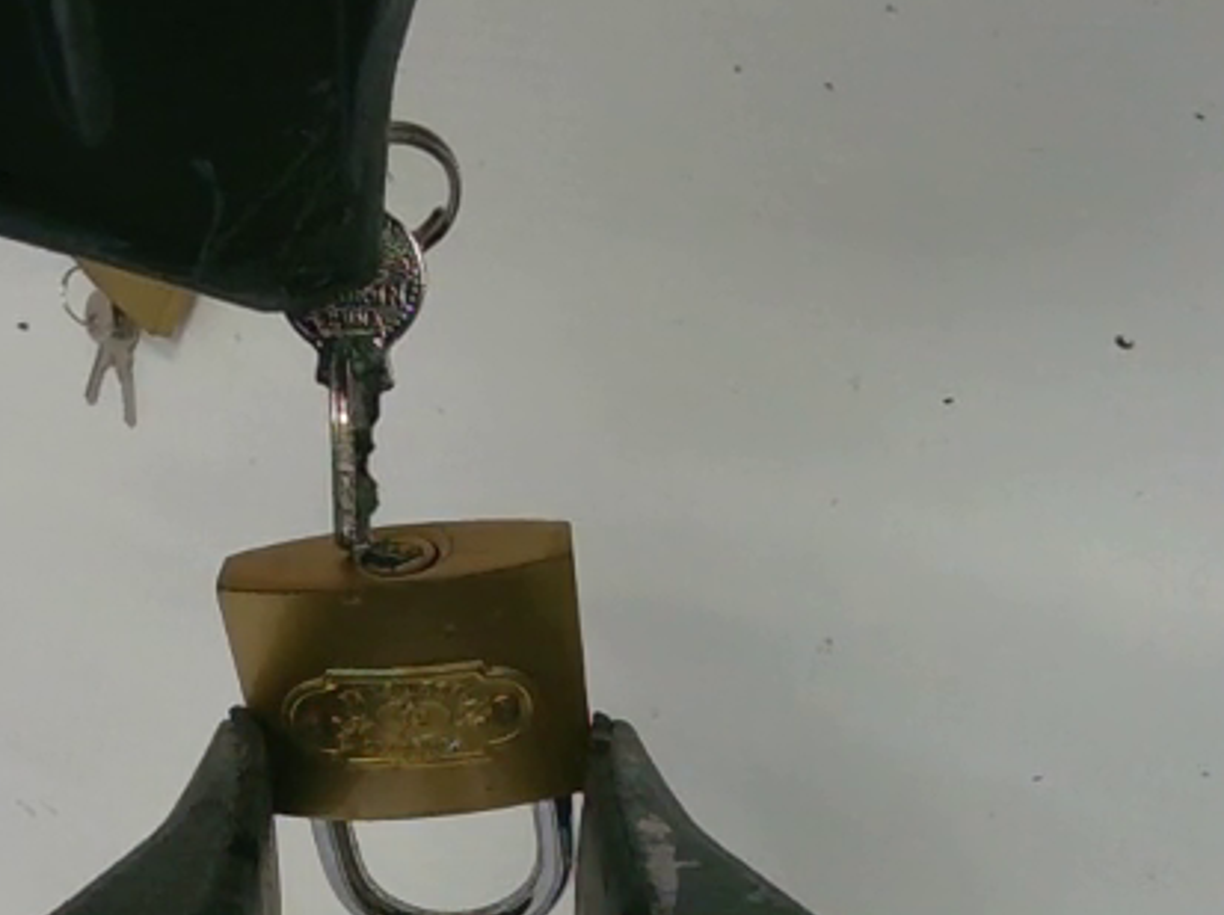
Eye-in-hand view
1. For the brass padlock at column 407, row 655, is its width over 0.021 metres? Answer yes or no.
Yes.
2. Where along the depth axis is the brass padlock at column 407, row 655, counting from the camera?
0.129 metres.
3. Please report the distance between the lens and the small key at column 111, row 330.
0.461 metres.
